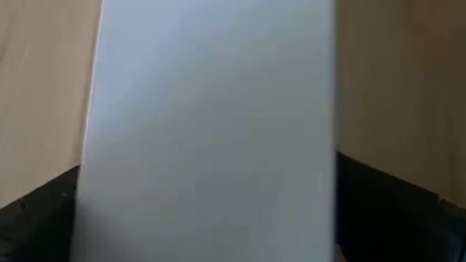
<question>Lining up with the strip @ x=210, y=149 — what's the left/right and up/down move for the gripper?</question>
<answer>Translate 0.3cm to the left and 2.0cm up.</answer>
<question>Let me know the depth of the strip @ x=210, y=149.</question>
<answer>Its depth is about 7.9cm.</answer>
